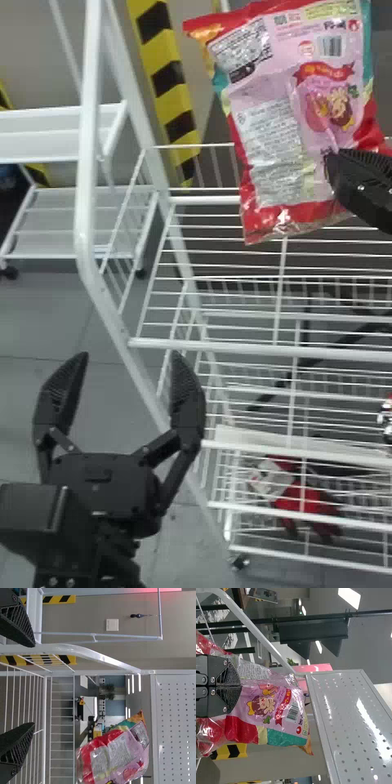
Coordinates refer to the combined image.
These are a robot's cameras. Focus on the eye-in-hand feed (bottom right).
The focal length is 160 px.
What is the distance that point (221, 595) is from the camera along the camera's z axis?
0.34 metres

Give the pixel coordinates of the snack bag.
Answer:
(268, 706)

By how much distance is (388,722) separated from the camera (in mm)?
370

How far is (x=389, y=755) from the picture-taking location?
0.31 m

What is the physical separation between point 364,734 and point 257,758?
1.38 m

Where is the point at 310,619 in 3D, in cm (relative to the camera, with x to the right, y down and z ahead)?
(16.7, -66.9, 162.0)

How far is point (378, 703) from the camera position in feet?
1.36

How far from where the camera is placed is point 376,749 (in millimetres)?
323

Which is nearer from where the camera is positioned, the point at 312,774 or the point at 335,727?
the point at 335,727

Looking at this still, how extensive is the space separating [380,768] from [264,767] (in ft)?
5.21

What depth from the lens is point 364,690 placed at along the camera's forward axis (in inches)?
17.71

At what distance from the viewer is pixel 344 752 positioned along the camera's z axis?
318mm

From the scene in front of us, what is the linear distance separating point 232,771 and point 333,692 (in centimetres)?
163.9

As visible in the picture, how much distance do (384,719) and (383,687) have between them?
1750mm

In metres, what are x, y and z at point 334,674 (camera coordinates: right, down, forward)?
(0.127, -0.037, 0.505)

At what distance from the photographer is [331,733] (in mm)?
350

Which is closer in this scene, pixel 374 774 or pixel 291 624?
pixel 374 774

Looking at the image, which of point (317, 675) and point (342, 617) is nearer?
point (317, 675)
